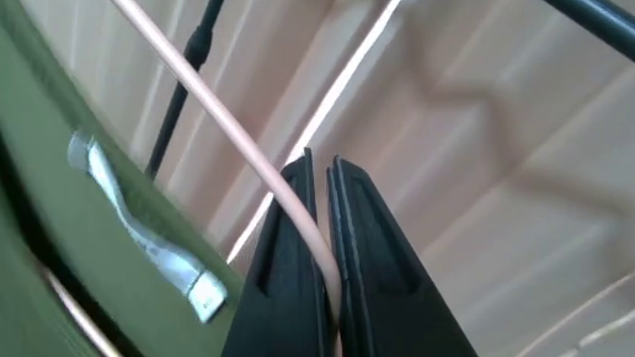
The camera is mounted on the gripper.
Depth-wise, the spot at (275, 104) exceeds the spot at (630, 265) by 177mm.
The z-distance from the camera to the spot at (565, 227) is 524mm.
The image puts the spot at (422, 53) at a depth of 535mm.
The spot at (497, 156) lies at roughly 529mm from the camera.
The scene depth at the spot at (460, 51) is 510mm.
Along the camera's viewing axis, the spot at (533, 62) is 473mm out.
